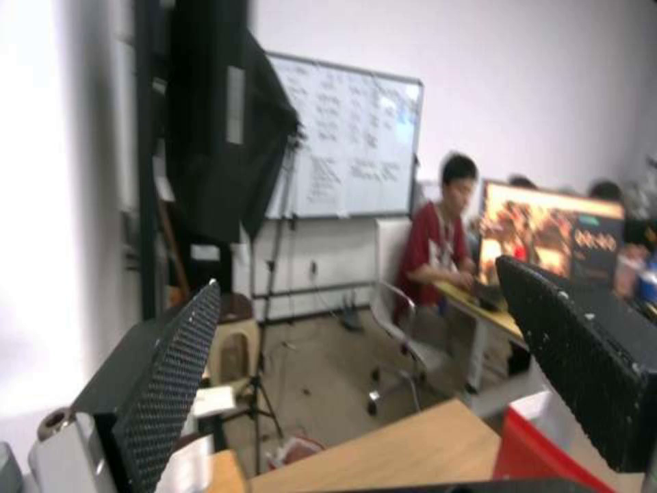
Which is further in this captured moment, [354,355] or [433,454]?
[354,355]

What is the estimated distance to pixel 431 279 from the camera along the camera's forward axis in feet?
5.893

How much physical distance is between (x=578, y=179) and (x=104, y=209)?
15.520 feet

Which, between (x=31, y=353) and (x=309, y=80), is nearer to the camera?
(x=31, y=353)

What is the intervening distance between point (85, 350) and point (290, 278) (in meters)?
2.343

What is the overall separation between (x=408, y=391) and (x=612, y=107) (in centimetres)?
374.8

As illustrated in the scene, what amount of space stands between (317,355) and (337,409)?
502 mm

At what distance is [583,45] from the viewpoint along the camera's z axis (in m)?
3.448

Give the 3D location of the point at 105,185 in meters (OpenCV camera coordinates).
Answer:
(-0.424, -0.090, 0.632)

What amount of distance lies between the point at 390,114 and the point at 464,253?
1.171 m

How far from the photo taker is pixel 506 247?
1.422 metres

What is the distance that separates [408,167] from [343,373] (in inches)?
56.81

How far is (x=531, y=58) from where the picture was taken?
3.205 metres

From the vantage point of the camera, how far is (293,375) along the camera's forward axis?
2.303 m

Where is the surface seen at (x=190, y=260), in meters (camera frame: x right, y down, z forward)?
(-1.009, 0.066, 2.450)

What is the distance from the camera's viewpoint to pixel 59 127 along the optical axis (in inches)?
16.90

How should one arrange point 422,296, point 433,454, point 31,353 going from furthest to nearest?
point 422,296, point 433,454, point 31,353

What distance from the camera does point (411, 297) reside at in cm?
199.4

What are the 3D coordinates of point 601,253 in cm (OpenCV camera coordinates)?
(114.1, 1.4, 136.6)

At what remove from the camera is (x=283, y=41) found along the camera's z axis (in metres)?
2.316

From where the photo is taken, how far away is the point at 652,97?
165.90 inches

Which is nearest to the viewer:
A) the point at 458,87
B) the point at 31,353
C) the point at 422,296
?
the point at 31,353

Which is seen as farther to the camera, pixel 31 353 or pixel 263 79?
pixel 263 79
